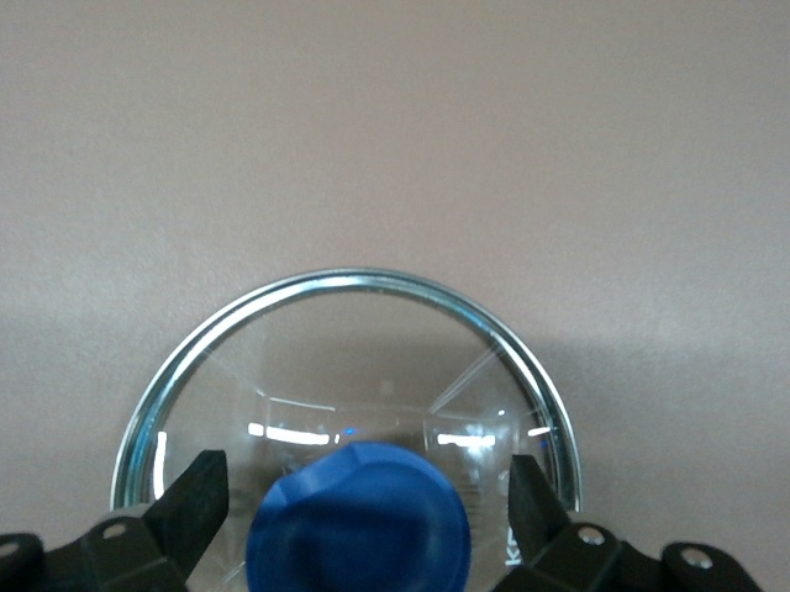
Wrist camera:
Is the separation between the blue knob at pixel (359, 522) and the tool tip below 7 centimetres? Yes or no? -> Yes
